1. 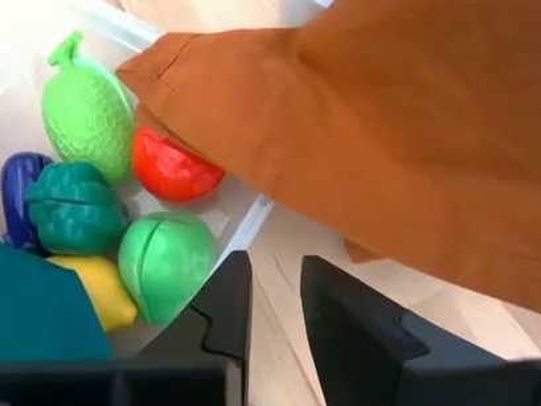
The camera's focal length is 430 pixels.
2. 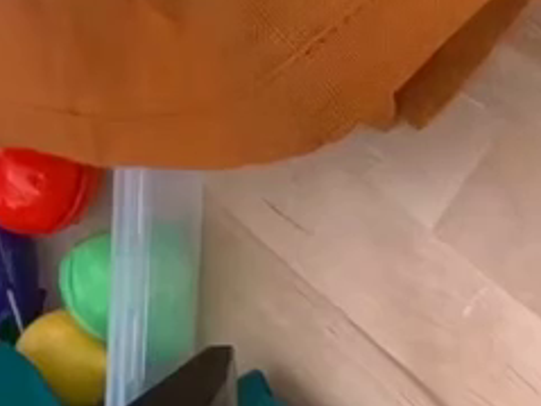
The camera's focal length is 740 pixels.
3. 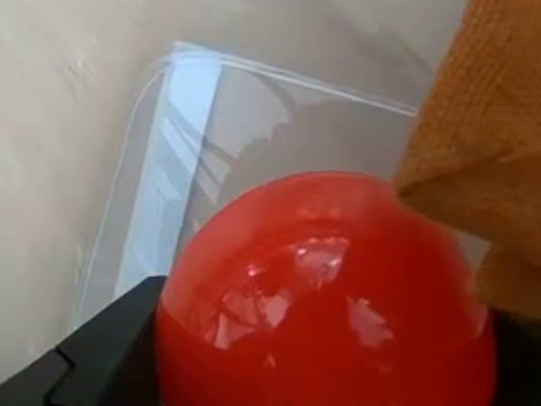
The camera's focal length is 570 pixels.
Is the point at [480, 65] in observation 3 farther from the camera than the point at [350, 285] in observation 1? no
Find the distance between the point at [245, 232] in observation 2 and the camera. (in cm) roughly 30.8 centimeters
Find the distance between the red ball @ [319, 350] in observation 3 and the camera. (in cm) roughly 7.8 centimeters
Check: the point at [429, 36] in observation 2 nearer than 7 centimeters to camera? no
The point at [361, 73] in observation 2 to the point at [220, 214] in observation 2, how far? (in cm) roughly 20.6 centimeters
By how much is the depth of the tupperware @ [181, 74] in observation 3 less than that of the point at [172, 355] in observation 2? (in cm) 16.4 centimeters
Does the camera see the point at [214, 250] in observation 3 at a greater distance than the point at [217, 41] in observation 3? no
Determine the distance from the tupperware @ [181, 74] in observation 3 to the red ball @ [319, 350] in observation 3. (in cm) roughly 7.6 centimeters
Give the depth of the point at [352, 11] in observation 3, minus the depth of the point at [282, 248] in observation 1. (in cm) -13.9 centimeters
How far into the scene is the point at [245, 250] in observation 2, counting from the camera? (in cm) roughly 30.8 centimeters
